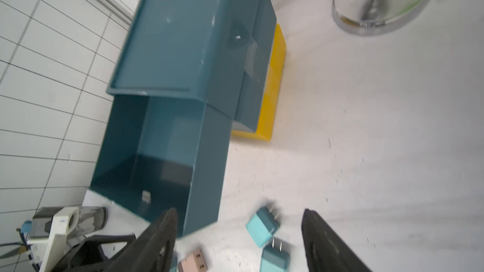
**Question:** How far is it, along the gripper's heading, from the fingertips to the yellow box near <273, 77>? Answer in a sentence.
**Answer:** The along-axis distance from the fingertips to the yellow box near <273, 77> works out to 0.277 m.

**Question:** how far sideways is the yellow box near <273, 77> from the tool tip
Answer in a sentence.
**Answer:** With respect to the gripper tips, the lateral displacement of the yellow box near <273, 77> is 0.062 m to the right.

